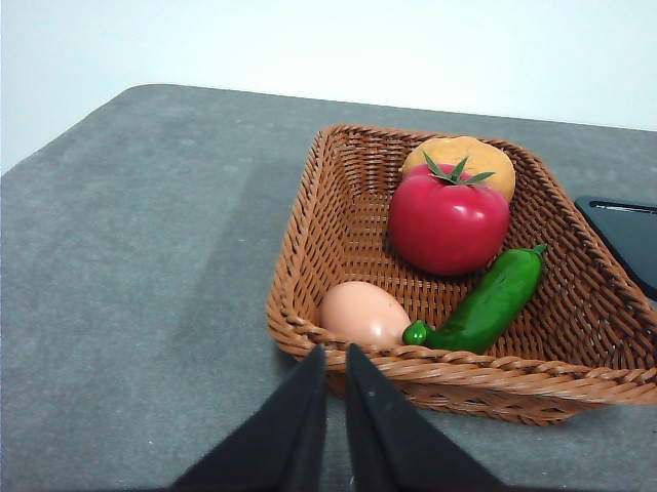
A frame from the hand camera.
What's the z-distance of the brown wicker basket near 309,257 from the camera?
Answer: 0.27 meters.
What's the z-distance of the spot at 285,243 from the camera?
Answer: 0.26 meters.
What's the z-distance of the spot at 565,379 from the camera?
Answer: 0.20 meters.
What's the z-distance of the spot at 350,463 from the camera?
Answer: 0.22 meters.
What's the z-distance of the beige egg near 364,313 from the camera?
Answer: 0.24 meters.
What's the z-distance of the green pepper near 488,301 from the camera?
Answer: 0.28 meters.
